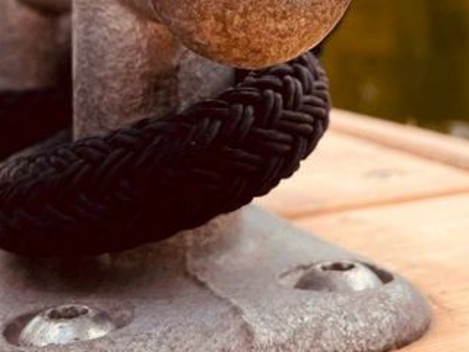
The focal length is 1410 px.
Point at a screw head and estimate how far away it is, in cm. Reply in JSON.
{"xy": [60, 326], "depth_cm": 28.2}
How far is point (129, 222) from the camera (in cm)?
29.3
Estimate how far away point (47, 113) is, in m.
0.41
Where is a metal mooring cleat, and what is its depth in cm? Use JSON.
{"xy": [145, 48], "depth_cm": 31.7}
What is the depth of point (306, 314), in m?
0.28
